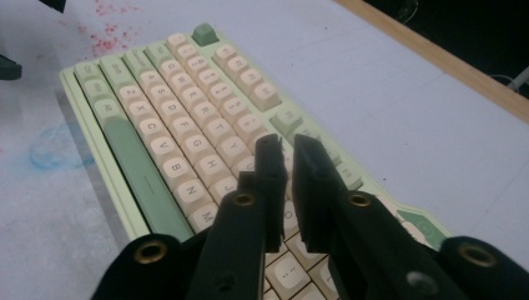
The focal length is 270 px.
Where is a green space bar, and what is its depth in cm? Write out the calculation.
Location: (164, 216)
Opposite edges: (131, 188), (158, 173)
Apparent span = sqrt((158 - 131)**2 + (188 - 173)**2) = 31 px
True span ~ 1.7 cm
Depth = focal length * true span / apparent span = 270 * 1.7 / 31 = 14.8 cm
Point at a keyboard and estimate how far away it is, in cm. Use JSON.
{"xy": [177, 103], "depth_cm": 19.7}
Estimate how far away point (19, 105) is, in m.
0.212
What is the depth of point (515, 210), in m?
0.217
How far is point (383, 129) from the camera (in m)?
0.254
